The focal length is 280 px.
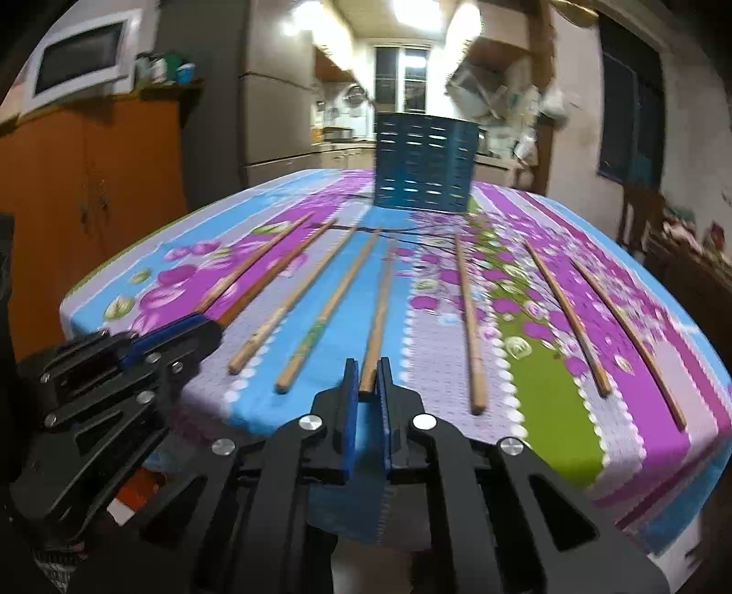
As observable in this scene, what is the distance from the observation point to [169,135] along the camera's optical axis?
2.151 feet

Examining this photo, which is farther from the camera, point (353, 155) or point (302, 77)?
point (353, 155)

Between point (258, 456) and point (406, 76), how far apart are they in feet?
13.016

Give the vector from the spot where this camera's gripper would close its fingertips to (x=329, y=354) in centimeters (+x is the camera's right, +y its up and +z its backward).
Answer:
(-2.1, 0.9, -1.6)

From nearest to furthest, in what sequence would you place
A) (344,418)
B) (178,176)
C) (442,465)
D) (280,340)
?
1. (442,465)
2. (344,418)
3. (280,340)
4. (178,176)

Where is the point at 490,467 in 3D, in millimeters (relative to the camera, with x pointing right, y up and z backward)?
(36, -49, -67)

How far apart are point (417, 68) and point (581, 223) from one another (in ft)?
11.614

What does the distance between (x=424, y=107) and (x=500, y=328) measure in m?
3.763

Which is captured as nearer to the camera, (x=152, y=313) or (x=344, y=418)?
(x=344, y=418)

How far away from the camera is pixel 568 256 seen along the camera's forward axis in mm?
283

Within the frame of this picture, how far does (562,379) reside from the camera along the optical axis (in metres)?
0.126

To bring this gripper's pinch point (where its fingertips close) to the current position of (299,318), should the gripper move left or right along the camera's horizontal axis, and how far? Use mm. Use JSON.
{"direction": "left", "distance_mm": 44}

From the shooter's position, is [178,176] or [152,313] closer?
[152,313]

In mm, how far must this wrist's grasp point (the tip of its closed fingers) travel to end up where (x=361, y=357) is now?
17

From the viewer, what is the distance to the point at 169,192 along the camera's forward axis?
749mm

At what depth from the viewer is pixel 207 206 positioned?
43.7cm

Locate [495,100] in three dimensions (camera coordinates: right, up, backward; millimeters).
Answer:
(1056, 1680, -1701)

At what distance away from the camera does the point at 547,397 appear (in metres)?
0.118

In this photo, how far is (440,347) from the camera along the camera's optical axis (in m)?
0.152

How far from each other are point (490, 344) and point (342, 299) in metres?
0.100

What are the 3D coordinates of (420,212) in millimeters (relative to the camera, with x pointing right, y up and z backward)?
(74, 128, -379)

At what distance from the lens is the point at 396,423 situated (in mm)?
85

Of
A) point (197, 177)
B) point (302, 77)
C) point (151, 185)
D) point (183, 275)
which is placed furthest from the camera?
point (302, 77)

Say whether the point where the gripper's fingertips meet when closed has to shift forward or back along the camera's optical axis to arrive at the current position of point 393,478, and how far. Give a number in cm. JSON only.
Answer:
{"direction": "back", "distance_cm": 6.0}

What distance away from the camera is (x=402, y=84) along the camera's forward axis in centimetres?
276.4

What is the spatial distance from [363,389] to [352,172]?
0.711m

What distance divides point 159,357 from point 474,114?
3.029 metres
